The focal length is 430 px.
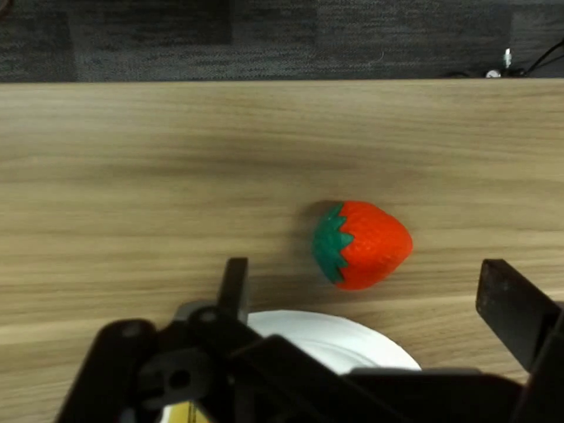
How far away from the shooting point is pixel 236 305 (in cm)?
12.4

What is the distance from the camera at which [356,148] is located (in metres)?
0.226

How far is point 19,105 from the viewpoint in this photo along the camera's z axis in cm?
19.6

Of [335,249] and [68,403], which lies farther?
[335,249]

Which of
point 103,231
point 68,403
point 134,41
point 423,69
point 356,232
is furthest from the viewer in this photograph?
point 423,69

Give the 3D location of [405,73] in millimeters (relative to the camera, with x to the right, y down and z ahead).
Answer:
(382, -429, 1340)

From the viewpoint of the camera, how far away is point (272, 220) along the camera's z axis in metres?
0.230

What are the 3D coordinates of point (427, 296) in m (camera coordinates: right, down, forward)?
(0.088, 0.052, 0.260)

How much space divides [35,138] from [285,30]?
3.791 ft

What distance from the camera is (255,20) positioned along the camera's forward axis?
1220mm

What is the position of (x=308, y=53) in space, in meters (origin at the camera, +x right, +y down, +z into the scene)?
(0.079, -0.466, 1.273)

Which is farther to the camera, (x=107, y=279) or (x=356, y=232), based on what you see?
(x=107, y=279)

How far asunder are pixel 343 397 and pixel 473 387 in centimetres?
3.2

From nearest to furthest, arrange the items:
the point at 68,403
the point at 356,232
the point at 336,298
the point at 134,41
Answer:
the point at 68,403, the point at 356,232, the point at 336,298, the point at 134,41

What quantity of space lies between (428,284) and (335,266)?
0.277 feet

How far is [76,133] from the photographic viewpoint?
0.667 ft

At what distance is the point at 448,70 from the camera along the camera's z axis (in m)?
1.361

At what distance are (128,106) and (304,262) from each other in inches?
4.76

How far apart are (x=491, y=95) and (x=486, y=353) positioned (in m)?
0.164

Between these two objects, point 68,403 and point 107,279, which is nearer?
point 68,403

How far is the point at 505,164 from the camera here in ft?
0.795

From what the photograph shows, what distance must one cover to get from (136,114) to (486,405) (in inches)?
7.20

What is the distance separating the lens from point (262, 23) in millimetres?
1226
